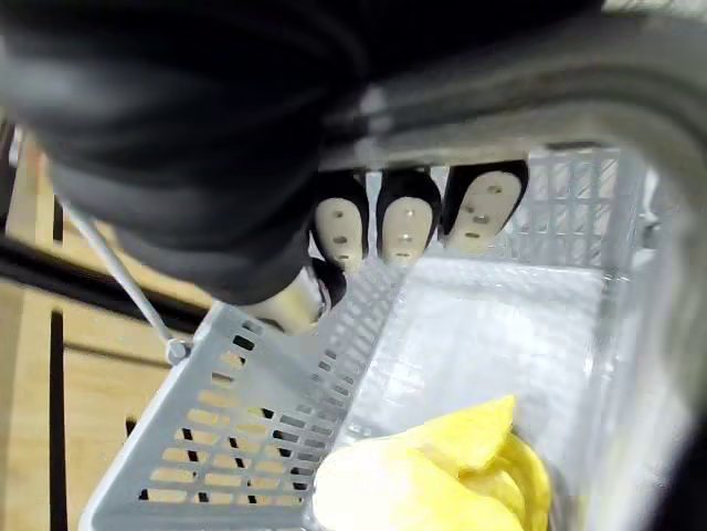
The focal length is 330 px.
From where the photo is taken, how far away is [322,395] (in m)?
0.312

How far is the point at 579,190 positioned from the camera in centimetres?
24.6

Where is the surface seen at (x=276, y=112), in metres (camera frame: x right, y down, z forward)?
(-0.011, -0.026, 0.053)

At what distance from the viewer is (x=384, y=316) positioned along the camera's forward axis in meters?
0.375

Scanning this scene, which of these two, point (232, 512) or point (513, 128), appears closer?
point (513, 128)

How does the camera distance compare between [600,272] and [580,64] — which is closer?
[580,64]

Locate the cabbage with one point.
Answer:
(442,470)

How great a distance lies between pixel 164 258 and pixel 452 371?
29.8 centimetres

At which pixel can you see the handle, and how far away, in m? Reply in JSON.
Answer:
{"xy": [519, 93], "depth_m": 0.055}

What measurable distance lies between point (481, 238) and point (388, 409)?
0.894 feet

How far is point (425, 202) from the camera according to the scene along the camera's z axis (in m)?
0.083

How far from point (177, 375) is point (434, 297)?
0.258 meters

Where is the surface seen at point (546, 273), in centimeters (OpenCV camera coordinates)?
(18.7, -0.4, 30.9)

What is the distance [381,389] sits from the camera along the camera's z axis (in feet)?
1.127

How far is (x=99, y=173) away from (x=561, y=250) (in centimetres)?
32.4

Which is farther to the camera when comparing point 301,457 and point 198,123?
point 301,457

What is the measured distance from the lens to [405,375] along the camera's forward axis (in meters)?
0.339

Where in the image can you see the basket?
[238,437]

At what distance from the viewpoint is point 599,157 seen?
0.211 meters

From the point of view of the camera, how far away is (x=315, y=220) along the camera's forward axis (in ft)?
0.288
